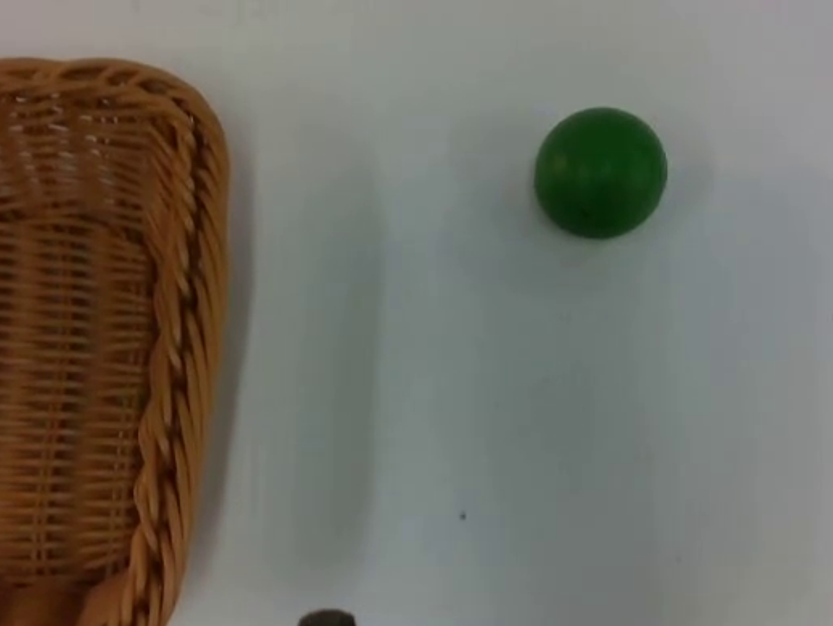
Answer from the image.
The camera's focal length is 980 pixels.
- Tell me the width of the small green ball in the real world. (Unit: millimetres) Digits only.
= 44
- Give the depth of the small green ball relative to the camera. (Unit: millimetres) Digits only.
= 328
